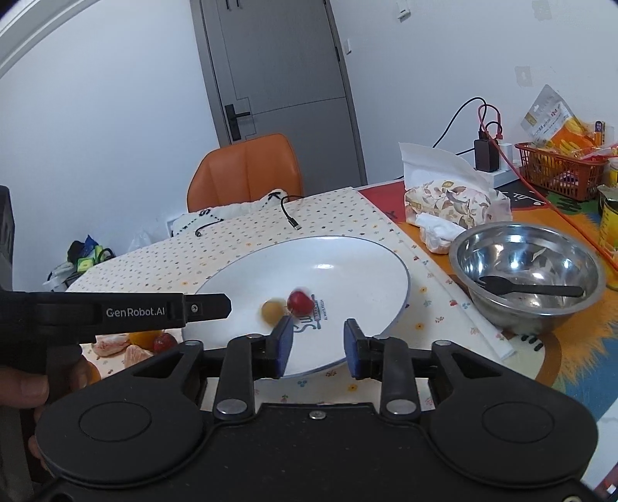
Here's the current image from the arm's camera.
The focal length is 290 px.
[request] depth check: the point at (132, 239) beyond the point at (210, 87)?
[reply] Yes.
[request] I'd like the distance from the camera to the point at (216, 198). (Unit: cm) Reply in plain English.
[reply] It's 107 cm away.
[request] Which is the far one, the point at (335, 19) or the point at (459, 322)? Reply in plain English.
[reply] The point at (335, 19), it's more distant.
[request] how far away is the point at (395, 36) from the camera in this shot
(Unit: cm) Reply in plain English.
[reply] I'd estimate 95 cm.
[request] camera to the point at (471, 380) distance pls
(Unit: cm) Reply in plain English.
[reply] Looks like 6 cm.
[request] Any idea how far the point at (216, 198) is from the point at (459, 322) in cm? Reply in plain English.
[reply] It comes to 103 cm.
